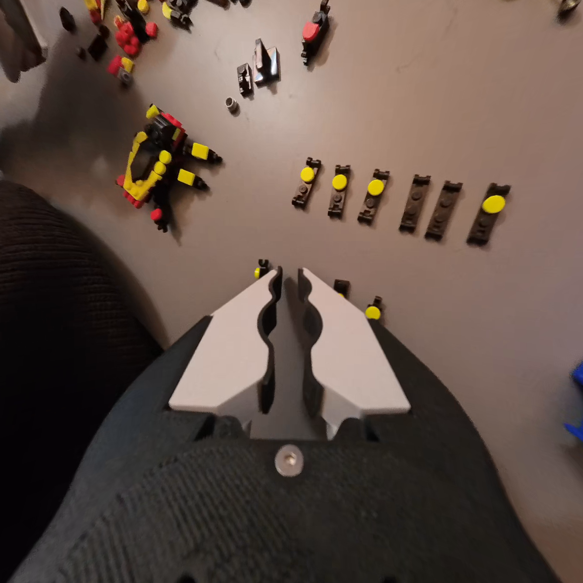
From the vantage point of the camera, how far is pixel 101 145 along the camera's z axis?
20.5cm

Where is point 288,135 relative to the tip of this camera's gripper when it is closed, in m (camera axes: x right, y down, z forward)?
(-0.002, -0.083, 0.000)

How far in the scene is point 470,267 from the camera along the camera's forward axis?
0.414 ft

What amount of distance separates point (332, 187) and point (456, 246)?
7.5 cm

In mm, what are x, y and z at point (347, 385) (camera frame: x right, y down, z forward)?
(16, 27, 69)

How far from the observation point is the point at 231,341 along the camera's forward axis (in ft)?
0.273

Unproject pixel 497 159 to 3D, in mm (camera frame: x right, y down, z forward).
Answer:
(100, -64, 119)

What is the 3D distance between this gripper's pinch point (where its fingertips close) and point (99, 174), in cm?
19.2

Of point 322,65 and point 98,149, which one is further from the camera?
point 98,149

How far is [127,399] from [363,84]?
0.181 meters

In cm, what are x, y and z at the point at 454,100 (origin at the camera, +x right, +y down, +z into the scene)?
(8.2, -9.6, 12.3)

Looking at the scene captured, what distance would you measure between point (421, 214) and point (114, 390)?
0.222m

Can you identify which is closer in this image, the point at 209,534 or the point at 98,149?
the point at 209,534

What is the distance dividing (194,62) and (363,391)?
0.757ft

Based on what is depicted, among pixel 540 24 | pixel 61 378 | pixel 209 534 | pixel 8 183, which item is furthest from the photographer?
pixel 8 183

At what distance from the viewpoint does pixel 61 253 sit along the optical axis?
0.170 m

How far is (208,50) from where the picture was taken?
6.54 inches

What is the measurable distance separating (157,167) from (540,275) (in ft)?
0.743

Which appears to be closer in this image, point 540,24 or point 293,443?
point 293,443

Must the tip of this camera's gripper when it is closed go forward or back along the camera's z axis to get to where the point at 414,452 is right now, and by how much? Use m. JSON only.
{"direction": "back", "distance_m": 0.098}

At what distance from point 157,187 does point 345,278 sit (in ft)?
0.499

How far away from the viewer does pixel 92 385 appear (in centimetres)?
15.7

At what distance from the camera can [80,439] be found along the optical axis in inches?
5.77

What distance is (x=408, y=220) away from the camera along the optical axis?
13.2 centimetres

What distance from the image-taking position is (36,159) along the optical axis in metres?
0.234

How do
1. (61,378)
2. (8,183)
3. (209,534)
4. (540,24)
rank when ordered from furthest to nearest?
(8,183) → (61,378) → (540,24) → (209,534)

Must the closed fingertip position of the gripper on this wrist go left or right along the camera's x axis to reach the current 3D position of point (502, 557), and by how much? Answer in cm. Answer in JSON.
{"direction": "right", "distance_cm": 3.3}
